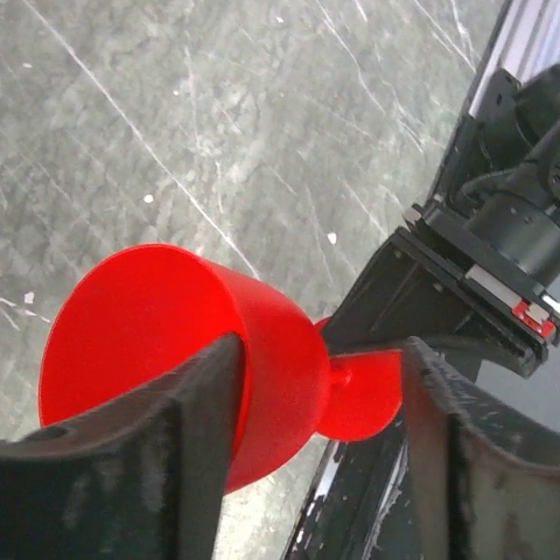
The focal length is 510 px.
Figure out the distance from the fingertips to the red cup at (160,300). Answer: 6.7 centimeters
